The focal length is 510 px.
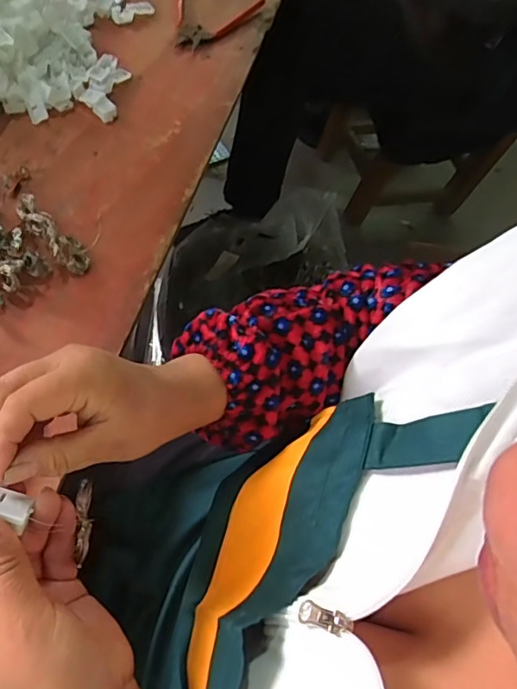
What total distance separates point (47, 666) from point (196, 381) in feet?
0.573

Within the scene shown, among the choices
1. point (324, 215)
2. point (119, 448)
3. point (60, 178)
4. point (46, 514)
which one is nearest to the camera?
point (46, 514)

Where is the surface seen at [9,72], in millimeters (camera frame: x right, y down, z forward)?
(-277, -296, 535)

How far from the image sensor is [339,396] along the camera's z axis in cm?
38.4

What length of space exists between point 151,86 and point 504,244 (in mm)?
476

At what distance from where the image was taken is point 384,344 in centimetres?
34.2

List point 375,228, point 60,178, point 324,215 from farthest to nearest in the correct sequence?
1. point 375,228
2. point 324,215
3. point 60,178

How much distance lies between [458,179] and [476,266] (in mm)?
1112

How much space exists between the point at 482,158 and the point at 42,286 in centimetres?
110.8

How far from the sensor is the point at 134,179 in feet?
1.779

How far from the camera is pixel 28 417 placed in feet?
0.768

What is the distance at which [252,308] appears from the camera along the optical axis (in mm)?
361

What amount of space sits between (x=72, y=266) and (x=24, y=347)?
0.303 ft

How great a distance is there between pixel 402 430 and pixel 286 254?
69.7 centimetres

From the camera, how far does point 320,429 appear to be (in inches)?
12.87

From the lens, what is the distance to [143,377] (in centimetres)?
28.3

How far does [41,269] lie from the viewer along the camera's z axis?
1.458 ft

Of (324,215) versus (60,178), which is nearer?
(60,178)

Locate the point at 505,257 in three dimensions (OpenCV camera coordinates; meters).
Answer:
(0.116, -0.040, 0.301)

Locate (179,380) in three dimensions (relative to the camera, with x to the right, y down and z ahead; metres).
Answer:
(-0.051, 0.024, 0.307)

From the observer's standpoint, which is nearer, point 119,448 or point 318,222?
point 119,448

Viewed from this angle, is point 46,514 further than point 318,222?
No

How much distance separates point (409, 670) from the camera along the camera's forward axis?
236 millimetres
